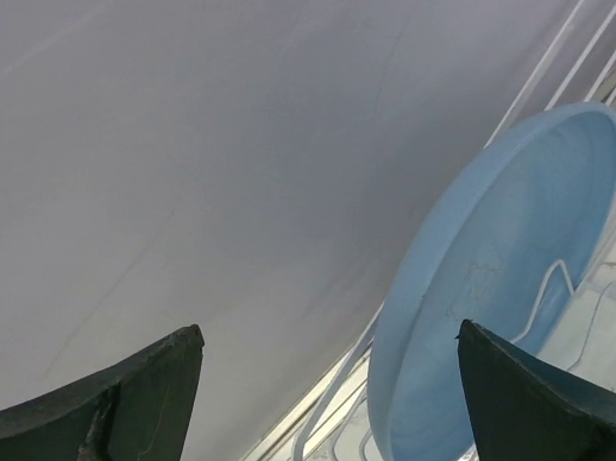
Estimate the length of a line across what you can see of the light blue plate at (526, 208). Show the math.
Real span: about 16.8 cm
Opposite edges: (375, 440), (600, 104)
Apparent span = sqrt((600 - 375)^2 + (440 - 104)^2) = 404 px
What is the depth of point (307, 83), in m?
0.195
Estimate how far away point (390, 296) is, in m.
0.170
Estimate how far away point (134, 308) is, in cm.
21.8
